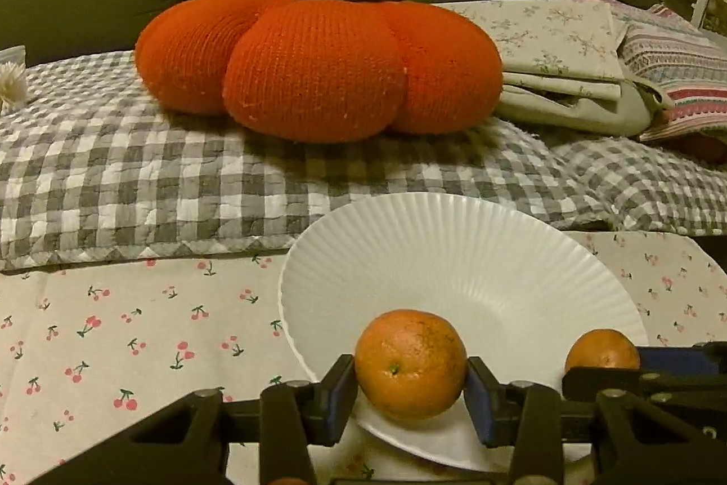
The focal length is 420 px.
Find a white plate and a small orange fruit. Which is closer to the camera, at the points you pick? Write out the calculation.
White plate: pixel (518, 288), depth ~ 28.0 cm
Small orange fruit: pixel (409, 354), depth ~ 13.4 cm
Compare the depths: 13.4 < 28.0
Closer to the camera: small orange fruit
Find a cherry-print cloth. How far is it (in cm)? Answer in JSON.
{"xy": [71, 354], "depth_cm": 18.0}
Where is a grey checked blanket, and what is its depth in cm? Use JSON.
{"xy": [86, 176], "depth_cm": 23.0}
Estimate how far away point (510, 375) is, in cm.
22.9
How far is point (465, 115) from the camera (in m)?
0.322
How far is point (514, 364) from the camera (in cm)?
23.7
